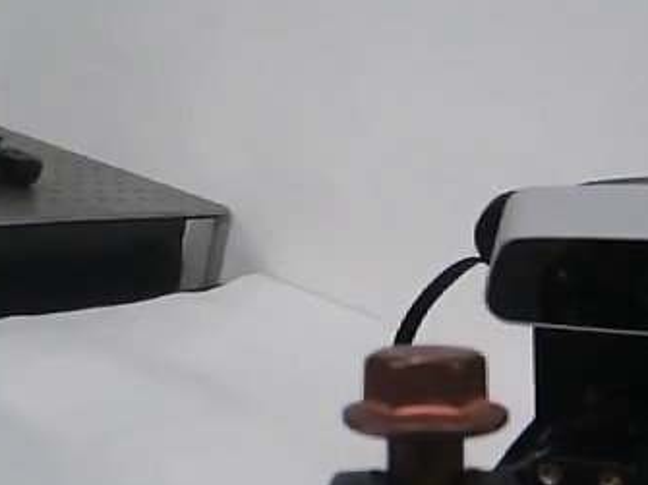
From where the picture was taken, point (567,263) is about 7.1 inches away.
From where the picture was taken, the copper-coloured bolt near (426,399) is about 4.4 inches away.
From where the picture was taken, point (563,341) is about 8.2 inches away.
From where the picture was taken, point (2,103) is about 41.0 inches away.
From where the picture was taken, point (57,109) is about 39.5 inches away.
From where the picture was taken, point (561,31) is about 29.3 inches away.
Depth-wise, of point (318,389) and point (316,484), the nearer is point (316,484).
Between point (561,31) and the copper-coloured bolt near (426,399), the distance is 26.8 inches.
